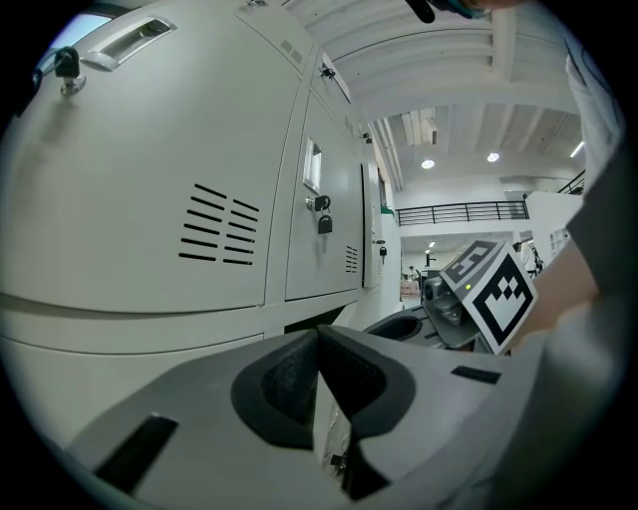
Give me the depth of the spot at pixel (423, 173). Answer in mm. A rough figure will do. Digits only. 4835
What's the camera depth reading for the spot at pixel (380, 170)? Answer in mm. A rough figure will do. Digits only. 4835
Based on this photo, what's the distance between the spot at pixel (380, 170) and the spot at pixel (407, 277)? Answer in mm. A rough figure will do. Digits only. 3854
